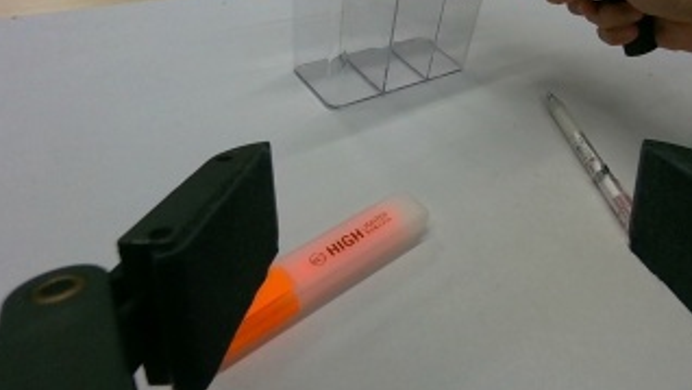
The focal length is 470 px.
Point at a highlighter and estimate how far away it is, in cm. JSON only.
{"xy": [316, 271], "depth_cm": 21.0}
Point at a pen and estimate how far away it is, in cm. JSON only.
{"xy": [619, 199], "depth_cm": 29.1}
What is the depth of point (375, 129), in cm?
31.4
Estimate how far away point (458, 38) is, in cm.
35.8
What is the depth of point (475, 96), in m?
0.364
